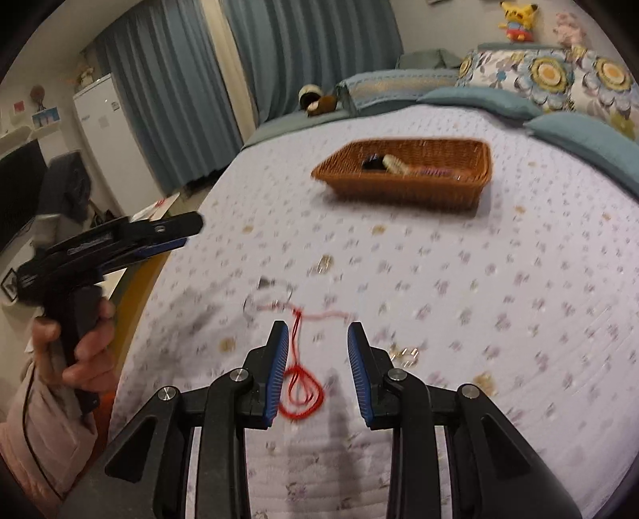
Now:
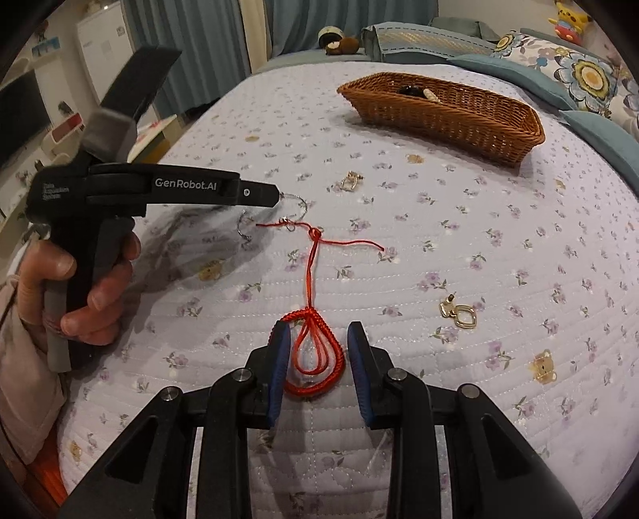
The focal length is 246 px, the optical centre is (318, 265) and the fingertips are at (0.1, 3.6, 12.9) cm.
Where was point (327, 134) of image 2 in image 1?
[307, 218]
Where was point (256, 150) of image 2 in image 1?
[252, 241]
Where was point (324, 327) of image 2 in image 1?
[308, 373]
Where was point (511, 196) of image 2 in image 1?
[463, 242]
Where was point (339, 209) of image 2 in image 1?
[315, 289]
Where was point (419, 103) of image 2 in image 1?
[378, 177]
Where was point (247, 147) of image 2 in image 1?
[244, 239]
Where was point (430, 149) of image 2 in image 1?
[393, 215]
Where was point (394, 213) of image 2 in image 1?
[357, 285]
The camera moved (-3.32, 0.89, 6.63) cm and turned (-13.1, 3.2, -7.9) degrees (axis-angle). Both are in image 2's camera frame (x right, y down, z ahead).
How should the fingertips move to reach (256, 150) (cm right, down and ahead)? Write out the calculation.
Same point in image 1: (252, 241)
Lens distortion: too large to triangulate
Depth ≈ 27.5 cm
Right of the camera ≈ -7.7 cm
Down from the camera ≈ -14.3 cm
Offset = (right, down, depth) - fingertips = (-7.7, -14.3, 27.5) - (0.1, 3.6, 12.9) = (-7.8, -17.9, 14.6) cm
Would the fingertips close on that exact spot? no
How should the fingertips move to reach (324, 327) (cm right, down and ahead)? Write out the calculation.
Same point in image 1: (308, 373)
Lens distortion: too large to triangulate
Depth ≈ 12.8 cm
Right of the camera = (x - centre x) · depth / focal length = (324 - 318) · 12.8 / 246 = 0.3 cm
Down from the camera = (y - centre y) · depth / focal length = (327 - 265) · 12.8 / 246 = 3.2 cm
Offset = (right, down, depth) - fingertips = (0.3, 3.2, 12.8) - (0.1, 3.6, 12.9) = (0.2, -0.4, -0.1) cm
Would the fingertips close on that exact spot? yes
